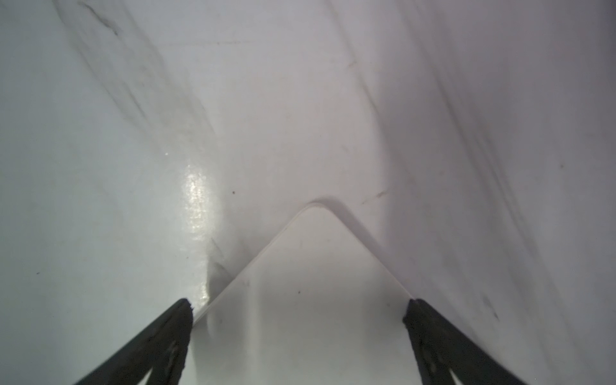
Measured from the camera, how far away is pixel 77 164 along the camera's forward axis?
0.098 m

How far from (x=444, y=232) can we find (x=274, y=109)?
3.75 inches

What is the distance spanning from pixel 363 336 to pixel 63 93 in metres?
0.173

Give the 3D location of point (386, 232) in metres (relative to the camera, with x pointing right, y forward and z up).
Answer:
(0.039, 0.102, -0.019)

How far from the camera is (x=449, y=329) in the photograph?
7.5 cm

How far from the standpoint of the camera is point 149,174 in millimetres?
99

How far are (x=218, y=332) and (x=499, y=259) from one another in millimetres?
140

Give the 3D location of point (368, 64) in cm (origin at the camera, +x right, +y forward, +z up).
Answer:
(2.8, 9.4, 5.1)

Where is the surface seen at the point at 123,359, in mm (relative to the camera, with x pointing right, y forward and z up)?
(-52, 63, -46)

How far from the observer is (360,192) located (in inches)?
3.93

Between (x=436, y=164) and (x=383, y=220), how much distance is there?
0.034m

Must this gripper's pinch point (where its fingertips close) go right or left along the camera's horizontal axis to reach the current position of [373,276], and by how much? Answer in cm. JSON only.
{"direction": "right", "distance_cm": 3.4}

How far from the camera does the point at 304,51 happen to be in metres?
0.094

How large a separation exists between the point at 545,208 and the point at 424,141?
6.6 cm

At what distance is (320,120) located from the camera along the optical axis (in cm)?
9.7

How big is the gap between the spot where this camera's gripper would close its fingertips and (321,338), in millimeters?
24

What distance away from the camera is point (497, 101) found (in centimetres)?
9.6

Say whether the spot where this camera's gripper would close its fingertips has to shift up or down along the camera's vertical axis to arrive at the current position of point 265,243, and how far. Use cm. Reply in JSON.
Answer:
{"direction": "up", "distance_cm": 2.7}

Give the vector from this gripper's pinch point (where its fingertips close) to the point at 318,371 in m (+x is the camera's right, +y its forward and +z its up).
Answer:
(0.008, 0.013, -0.035)

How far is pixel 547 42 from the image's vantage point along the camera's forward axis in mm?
94

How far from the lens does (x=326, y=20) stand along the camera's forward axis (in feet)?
0.304

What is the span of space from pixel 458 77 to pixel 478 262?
0.081 metres
